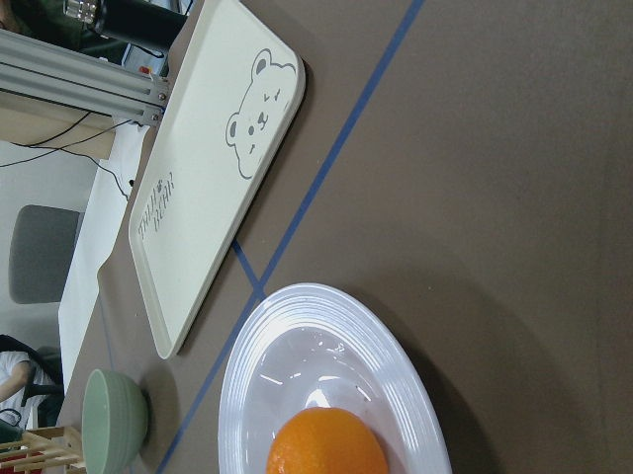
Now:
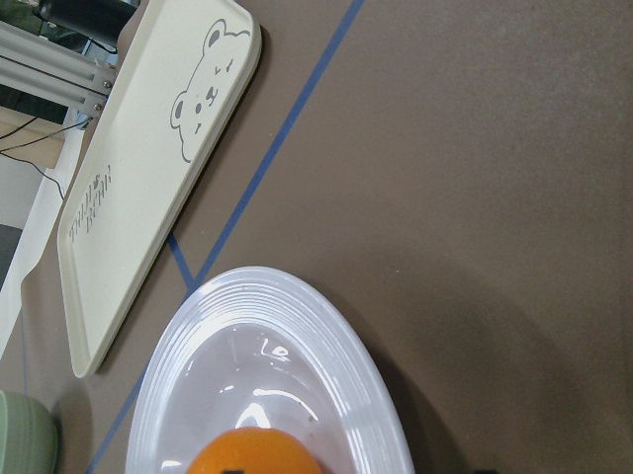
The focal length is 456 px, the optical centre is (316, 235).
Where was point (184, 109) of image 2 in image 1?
[238, 129]
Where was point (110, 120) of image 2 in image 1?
[167, 131]
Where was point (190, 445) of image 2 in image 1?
[268, 418]
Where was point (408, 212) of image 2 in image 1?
[437, 240]
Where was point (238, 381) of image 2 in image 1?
[304, 369]
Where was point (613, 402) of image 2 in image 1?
[588, 396]
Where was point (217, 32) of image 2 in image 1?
[263, 60]
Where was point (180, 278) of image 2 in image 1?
[245, 278]
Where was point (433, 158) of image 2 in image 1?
[456, 197]
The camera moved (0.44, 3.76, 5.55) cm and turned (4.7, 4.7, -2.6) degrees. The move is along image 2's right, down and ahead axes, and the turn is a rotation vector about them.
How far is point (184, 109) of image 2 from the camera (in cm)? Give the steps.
In image 1: (238, 129)
Lens distortion: small
Without the rotation = (238, 129) rotated by (-4.7, -4.7, 2.6) degrees = (205, 162)
Parallax in y = 162 − 109 = 53 px
Pixels from centre = 162 − 235 = -73 px
Depth = (focal length × move down − pixels from centre × move ahead) ÷ parallax = (456 × 3.76 − (-73) × 5.55) ÷ 53 = (1714.56 − (-405.15)) ÷ 53 = 2119.71 ÷ 53 = 40.0 cm
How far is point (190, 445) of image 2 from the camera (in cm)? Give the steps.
In image 1: (268, 418)
Lens distortion: small
Without the rotation = (268, 418) rotated by (-4.7, -4.7, 2.6) degrees = (218, 462)
Parallax in x = 218 − 190 = 28 px
Pixels from centre = 218 − 316 = -98 px
Depth = (focal length × move right − pixels from centre × move ahead) ÷ parallax = (456 × 0.44 − (-98) × 5.55) ÷ 28 = (200.64 − (-543.9)) ÷ 28 = 744.54 ÷ 28 = 26.6 cm
